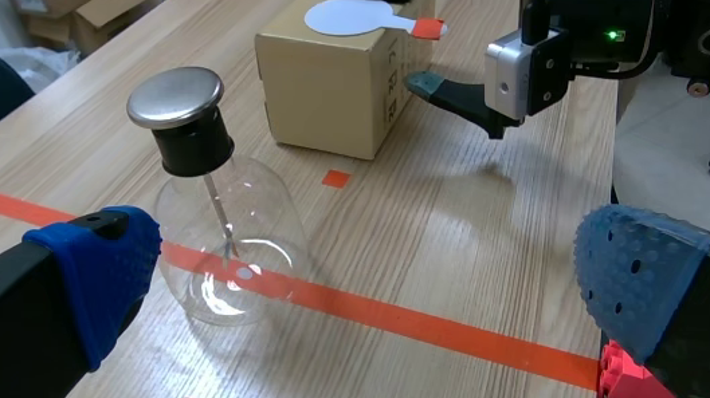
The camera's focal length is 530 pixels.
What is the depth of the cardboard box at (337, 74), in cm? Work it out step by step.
Actual size ~ 13.1 cm
Edges: (282, 12), (388, 130)
Apparent size = sqrt((388 - 282)**2 + (130 - 12)**2) = 159 px
Depth = focal length * actual size / apparent size = 530 * 13.1 / 159 = 43.7 cm
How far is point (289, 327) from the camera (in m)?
0.340
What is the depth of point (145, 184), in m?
0.461
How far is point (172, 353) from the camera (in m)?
0.335
